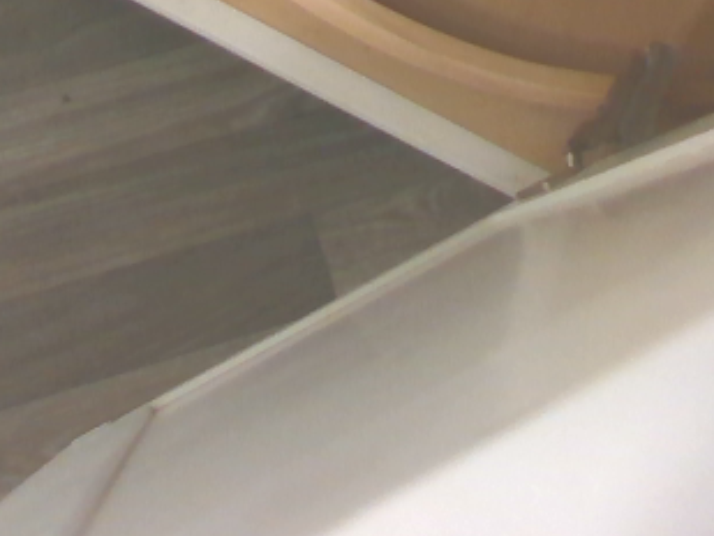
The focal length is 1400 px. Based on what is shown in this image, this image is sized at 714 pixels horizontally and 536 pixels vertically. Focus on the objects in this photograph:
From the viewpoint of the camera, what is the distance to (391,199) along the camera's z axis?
37.74 inches

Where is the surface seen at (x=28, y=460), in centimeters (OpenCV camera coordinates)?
(-21.5, 12.6, 92.7)

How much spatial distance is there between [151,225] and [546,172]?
0.27m

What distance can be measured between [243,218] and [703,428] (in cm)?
83.4

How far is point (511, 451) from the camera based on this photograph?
0.12 meters

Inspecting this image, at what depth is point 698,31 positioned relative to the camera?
0.80 meters

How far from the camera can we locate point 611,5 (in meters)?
0.81

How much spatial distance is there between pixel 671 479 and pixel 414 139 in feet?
2.59

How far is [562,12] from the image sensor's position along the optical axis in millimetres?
813

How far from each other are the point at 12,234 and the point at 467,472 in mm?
848

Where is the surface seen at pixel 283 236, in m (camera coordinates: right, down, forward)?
(-0.050, -0.021, 0.953)

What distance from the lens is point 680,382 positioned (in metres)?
0.12

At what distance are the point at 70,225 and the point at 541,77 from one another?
0.33 metres

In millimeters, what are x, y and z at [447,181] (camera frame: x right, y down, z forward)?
(62, -60, 961)

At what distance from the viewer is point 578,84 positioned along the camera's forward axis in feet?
2.72

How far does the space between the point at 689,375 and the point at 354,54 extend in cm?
76.7

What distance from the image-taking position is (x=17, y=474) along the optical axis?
926 mm

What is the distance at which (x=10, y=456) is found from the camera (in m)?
0.93
